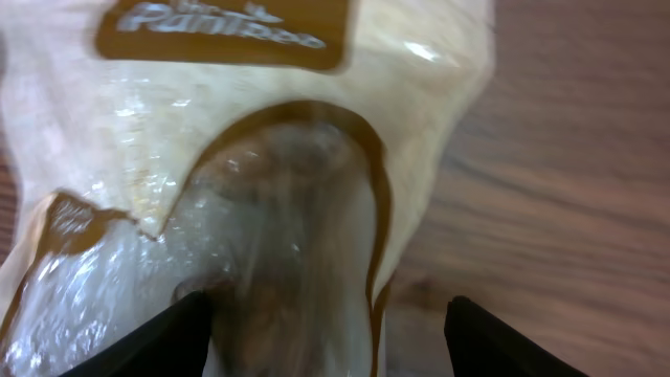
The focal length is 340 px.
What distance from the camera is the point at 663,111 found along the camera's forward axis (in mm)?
113

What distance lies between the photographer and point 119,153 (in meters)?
0.109

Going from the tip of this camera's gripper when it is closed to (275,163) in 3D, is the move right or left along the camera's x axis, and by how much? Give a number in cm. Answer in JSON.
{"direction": "left", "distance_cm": 1.8}

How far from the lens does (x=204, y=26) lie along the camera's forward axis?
110 millimetres

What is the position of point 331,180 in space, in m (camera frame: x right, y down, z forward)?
(0.000, -0.002, 0.109)

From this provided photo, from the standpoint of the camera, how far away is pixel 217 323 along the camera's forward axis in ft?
0.346

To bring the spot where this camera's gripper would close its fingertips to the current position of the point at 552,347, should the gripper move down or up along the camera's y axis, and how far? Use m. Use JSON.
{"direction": "down", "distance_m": 0.020}

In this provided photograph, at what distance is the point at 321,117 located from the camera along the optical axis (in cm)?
10.9

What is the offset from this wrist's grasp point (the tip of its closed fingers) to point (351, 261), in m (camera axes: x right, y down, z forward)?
(0.006, -0.011, 0.015)

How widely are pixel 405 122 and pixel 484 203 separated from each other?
0.127ft

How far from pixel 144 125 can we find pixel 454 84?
102mm

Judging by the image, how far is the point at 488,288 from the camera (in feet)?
0.380

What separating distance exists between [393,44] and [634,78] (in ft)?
0.270

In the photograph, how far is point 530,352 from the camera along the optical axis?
6.2cm

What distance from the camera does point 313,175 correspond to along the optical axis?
10.9 cm

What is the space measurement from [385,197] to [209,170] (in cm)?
5.7

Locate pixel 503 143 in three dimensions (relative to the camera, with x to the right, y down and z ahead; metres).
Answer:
(0.058, -0.015, 0.114)

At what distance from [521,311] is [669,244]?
5.5 centimetres

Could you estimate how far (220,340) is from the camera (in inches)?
4.16

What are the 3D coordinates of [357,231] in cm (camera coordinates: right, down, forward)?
(0.8, 1.5, 11.1)

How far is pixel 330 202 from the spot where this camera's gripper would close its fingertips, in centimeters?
3.3

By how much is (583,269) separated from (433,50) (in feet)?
0.296
